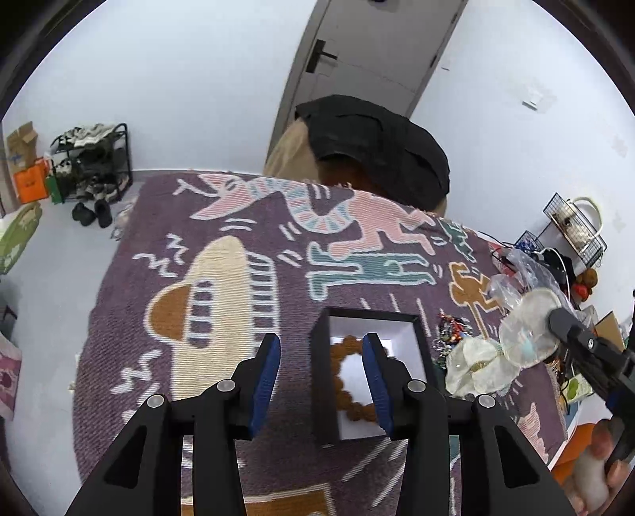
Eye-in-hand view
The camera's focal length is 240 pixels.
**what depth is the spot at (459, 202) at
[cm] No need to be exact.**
About 108 centimetres from the camera.

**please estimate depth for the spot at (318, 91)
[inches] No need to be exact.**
Somewhere near 46 inches.

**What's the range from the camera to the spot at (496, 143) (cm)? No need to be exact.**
81 centimetres.

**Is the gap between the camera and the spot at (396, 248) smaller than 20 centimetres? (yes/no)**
no

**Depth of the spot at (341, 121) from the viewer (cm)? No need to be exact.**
The depth is 51 centimetres.

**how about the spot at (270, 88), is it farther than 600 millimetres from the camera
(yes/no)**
yes

